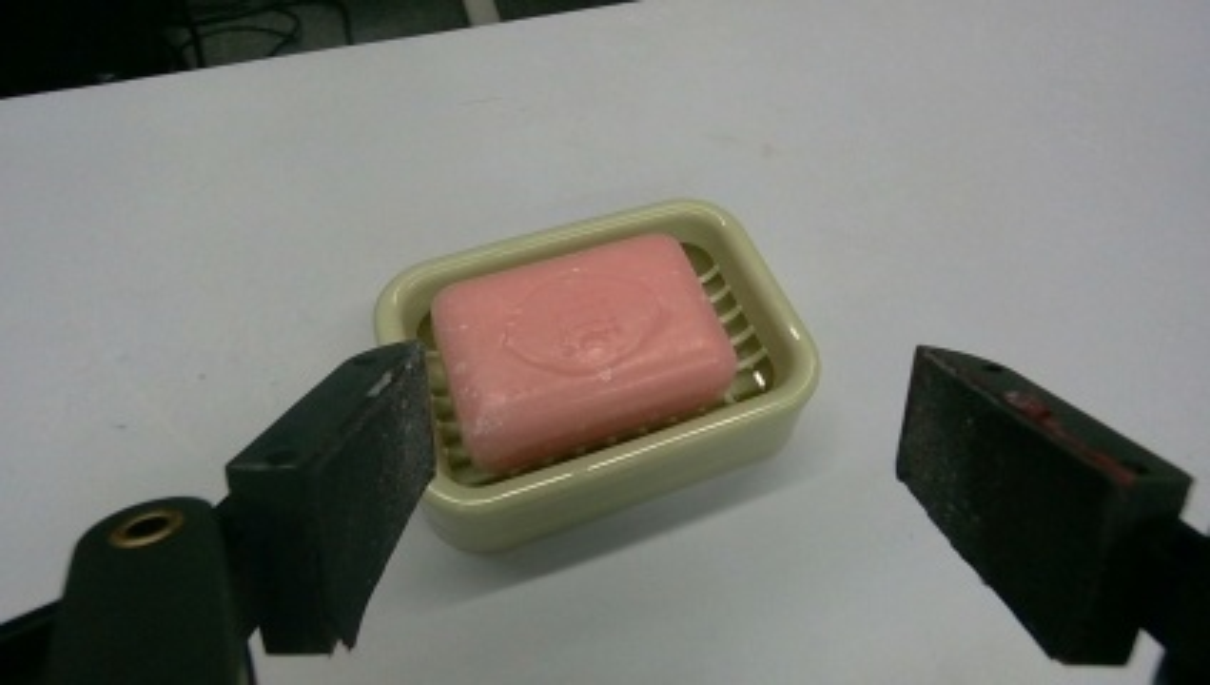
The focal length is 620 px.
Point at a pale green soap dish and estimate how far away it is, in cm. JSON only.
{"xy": [489, 512], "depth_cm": 15.8}
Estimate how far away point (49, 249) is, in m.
0.23
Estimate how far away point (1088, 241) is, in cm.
25.5
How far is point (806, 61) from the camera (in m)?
0.30
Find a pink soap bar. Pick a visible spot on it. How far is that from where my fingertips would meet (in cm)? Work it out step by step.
Where the fingertips would meet: at (658, 384), depth ≈ 11.4 cm
Pink soap bar: at (586, 346), depth ≈ 16.6 cm
Ahead = object depth − fingertip depth = 16.6 − 11.4 = 5.2 cm
Right of the fingertips ≈ -1.5 cm
Down from the fingertips ≈ -0.6 cm
Straight-line distance = √(ahead² + right² + down²) = √(5.2² + (-1.5)² + (-0.6)²) = 5.4 cm
